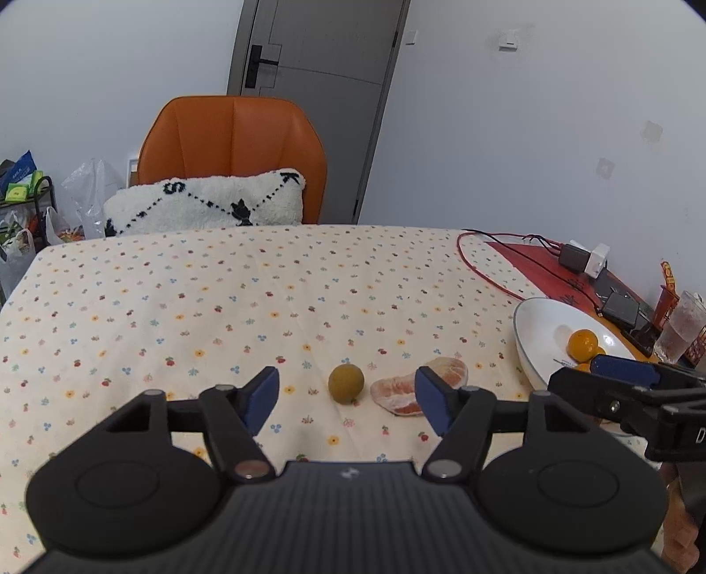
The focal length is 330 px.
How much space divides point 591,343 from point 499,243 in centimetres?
33.3

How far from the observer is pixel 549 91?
30.30 inches

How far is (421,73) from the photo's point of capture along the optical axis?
134.1cm

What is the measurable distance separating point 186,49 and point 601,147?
1743 mm

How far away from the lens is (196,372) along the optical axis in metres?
0.221

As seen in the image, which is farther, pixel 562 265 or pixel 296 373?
pixel 562 265

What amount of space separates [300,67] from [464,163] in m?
0.975

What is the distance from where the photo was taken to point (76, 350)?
0.198 m

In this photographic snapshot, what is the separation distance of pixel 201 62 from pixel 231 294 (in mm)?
1550

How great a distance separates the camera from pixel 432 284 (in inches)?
15.58

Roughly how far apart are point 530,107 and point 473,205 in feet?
1.490

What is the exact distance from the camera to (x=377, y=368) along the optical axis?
26.3 centimetres

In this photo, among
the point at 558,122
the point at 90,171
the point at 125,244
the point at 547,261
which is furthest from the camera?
the point at 90,171

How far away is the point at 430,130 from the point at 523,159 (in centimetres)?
55.6

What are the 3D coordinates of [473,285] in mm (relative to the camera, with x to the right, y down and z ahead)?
(166, -13, 420)

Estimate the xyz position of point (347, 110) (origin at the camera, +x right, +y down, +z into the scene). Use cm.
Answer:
(-1.3, -102.8, 162.4)

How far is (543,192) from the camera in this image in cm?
88.6

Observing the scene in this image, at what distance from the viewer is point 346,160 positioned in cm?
181.8

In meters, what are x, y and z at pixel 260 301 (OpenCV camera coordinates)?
(-0.084, 0.006, 0.305)

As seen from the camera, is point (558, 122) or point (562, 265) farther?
point (558, 122)

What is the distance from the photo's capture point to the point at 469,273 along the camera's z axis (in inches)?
17.63

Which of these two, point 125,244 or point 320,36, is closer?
point 125,244

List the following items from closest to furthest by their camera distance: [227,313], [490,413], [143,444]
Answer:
[143,444]
[490,413]
[227,313]
